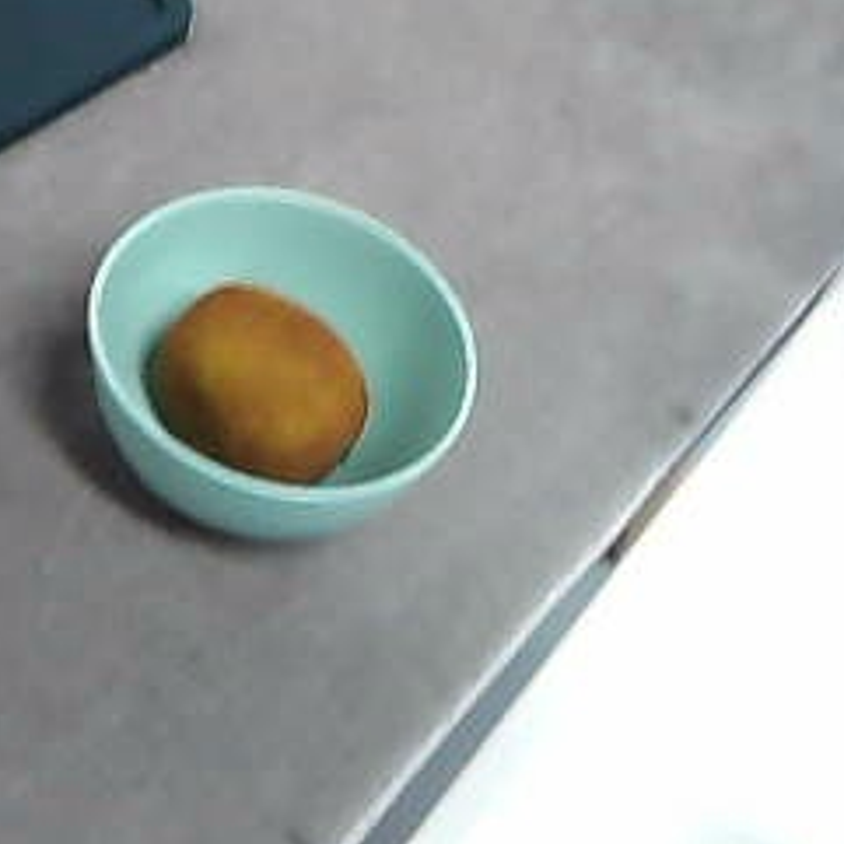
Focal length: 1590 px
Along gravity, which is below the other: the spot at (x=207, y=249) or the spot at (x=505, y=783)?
The spot at (x=505, y=783).

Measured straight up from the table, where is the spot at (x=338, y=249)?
~0.044 m.

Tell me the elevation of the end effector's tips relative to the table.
~0.309 m.

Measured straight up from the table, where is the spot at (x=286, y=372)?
~0.046 m.

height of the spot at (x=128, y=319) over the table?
~0.031 m.

